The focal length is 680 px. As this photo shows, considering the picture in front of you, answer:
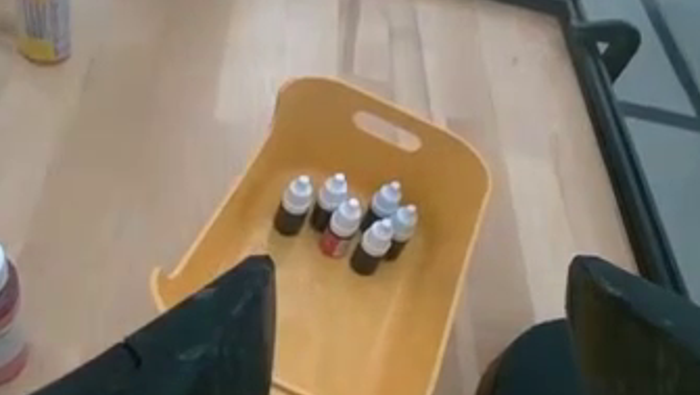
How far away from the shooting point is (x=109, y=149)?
45.0 centimetres

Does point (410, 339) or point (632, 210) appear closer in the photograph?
point (410, 339)

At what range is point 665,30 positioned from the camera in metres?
2.616

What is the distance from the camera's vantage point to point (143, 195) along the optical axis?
436 millimetres

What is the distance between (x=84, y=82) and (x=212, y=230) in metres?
0.182

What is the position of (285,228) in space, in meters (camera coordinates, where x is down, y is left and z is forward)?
(0.020, 0.042, 0.442)

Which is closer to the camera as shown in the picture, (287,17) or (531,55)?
(287,17)

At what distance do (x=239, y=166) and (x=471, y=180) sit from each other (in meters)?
0.161

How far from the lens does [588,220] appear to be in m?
0.544

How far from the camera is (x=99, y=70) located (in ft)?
1.608

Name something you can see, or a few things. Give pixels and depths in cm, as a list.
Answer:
- yellow-orange plastic tray (370,329): 42.3 cm

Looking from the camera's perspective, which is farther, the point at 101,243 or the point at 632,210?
the point at 632,210

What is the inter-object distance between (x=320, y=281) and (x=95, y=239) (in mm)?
141

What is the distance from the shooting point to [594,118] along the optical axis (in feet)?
2.051

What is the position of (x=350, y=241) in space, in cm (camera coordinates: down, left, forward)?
(2.8, 0.0, 44.4)

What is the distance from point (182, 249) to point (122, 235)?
0.038 meters

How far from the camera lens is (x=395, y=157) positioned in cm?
45.4

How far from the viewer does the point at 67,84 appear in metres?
0.473
